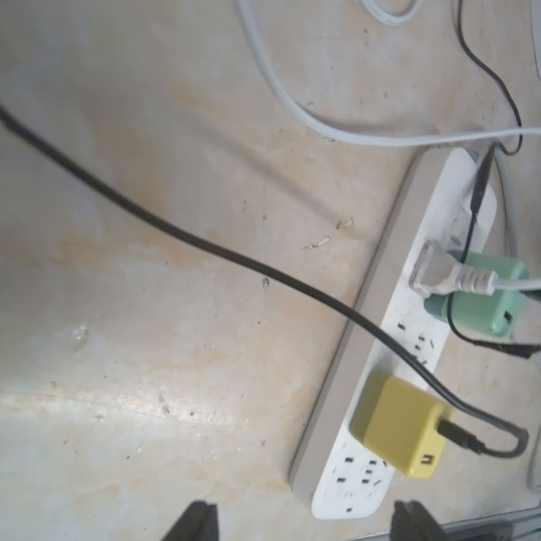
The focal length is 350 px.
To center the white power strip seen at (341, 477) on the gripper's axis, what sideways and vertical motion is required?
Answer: Move 31 mm right and 93 mm down.
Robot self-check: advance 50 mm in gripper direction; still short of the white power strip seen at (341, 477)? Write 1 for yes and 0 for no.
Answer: 1
